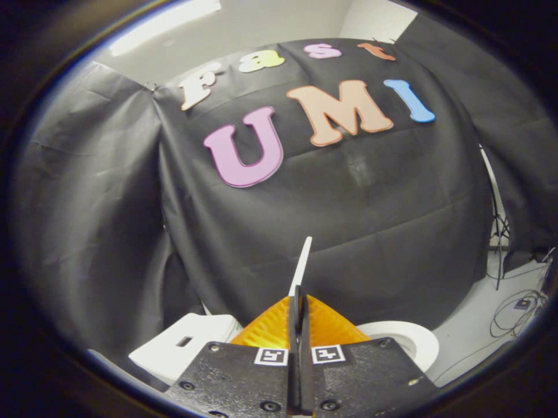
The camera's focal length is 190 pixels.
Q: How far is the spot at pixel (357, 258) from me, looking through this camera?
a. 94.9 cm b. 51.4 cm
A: b
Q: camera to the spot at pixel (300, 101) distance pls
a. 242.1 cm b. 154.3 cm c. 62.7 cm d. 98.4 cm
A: c
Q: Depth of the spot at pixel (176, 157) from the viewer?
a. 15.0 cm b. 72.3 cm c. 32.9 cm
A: b
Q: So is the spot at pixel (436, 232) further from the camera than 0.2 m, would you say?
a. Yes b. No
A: a
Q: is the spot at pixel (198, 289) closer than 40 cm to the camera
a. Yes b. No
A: b
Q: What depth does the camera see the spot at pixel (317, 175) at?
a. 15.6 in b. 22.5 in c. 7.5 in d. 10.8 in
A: b
